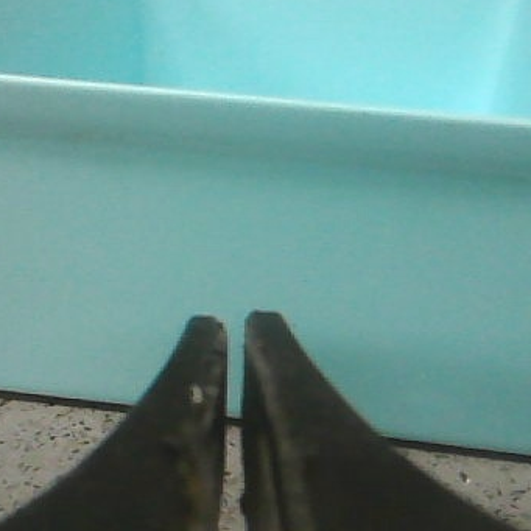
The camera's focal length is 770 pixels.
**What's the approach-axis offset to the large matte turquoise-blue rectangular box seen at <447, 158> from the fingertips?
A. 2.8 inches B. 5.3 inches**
A

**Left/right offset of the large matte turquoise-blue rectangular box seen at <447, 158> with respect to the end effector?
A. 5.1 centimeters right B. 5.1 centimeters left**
A

